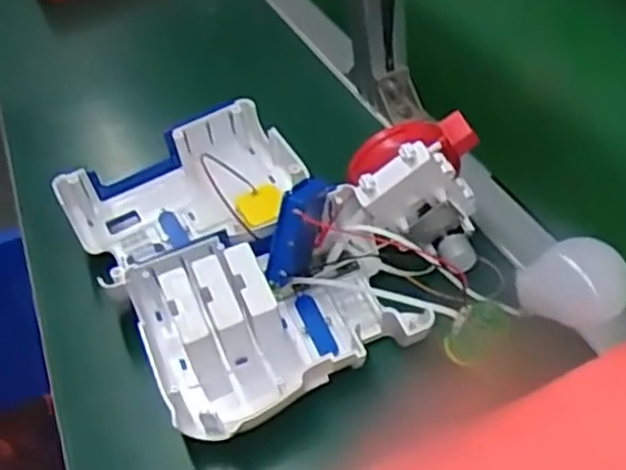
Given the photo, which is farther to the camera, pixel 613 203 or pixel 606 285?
pixel 613 203

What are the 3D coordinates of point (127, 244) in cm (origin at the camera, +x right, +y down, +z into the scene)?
(-15.1, 0.8, 60.4)

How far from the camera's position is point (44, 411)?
1.01 meters

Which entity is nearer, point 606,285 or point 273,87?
point 606,285

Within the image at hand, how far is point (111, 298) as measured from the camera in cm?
58.9

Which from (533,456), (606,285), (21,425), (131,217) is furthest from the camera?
(21,425)

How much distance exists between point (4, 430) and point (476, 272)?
2.466 ft

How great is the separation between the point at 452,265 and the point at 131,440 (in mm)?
273

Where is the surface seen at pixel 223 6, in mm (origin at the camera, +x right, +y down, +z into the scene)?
(-121, -308, 995)

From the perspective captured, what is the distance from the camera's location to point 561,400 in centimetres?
44.4

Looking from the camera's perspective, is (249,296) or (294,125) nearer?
(249,296)

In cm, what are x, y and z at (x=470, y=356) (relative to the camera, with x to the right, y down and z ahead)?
(11.0, 8.5, 51.6)

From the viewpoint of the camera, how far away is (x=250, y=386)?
1.684 feet

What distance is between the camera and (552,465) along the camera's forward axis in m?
0.41

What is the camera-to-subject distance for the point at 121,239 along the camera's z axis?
0.60 metres

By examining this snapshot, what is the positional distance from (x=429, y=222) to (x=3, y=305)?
58.4cm

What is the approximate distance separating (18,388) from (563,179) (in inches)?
35.04

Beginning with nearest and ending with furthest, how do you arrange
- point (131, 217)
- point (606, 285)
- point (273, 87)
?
point (606, 285)
point (131, 217)
point (273, 87)

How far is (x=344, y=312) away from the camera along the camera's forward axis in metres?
0.54

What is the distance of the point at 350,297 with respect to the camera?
1.761 feet

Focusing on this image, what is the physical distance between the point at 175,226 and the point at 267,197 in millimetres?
83

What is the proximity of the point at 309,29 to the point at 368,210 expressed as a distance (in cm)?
65.1

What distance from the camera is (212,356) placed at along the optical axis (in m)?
0.50
